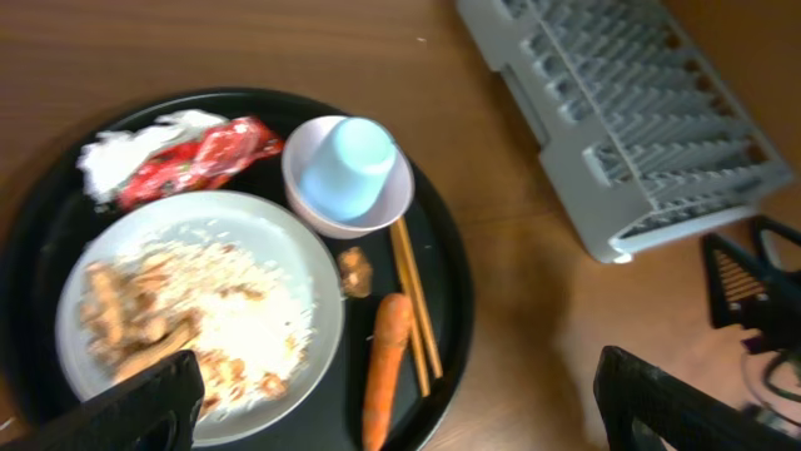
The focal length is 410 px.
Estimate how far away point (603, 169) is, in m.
0.523
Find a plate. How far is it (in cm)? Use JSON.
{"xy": [207, 217], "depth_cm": 33.3}
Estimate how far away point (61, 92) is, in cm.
33.7
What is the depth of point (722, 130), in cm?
75.7
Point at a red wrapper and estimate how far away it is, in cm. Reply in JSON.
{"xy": [195, 164], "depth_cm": 33.5}
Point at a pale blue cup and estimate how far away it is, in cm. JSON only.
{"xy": [346, 171], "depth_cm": 32.8}
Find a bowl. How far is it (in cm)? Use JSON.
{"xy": [396, 196], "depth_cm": 38.6}
